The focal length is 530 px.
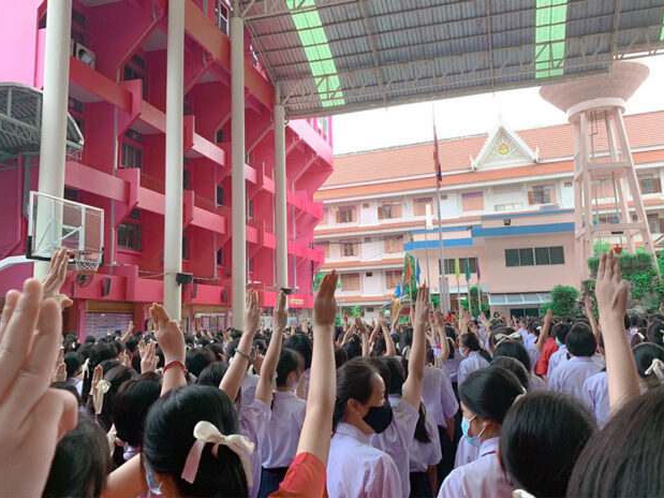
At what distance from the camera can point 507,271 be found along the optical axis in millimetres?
25709

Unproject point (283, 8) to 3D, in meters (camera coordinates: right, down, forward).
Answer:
(-1.61, -8.04, 17.60)

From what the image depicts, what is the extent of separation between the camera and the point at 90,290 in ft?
40.3

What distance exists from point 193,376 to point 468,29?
16.3m

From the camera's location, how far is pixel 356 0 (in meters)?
15.4

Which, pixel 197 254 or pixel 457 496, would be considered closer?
pixel 457 496

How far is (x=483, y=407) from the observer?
6.93 feet

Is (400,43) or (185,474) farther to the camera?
(400,43)

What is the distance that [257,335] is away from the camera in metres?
7.55

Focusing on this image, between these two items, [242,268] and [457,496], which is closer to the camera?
[457,496]

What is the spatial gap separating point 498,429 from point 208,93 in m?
18.5

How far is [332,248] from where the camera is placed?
3582 centimetres

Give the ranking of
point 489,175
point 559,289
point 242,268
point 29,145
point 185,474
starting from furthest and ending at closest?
point 489,175, point 559,289, point 242,268, point 29,145, point 185,474

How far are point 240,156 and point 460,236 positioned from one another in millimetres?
15501

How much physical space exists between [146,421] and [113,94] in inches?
519

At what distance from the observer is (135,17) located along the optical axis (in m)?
14.1

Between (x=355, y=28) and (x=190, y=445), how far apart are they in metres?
17.5

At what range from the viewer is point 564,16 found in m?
16.2

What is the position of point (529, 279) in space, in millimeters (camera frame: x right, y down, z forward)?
(9624, 1490, 25438)

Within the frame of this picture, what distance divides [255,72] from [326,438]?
19.1 metres

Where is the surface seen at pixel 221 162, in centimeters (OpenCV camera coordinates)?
(-371, -291, 1779)

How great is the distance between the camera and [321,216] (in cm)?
2808

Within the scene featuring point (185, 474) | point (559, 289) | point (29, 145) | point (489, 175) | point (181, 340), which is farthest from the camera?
point (489, 175)
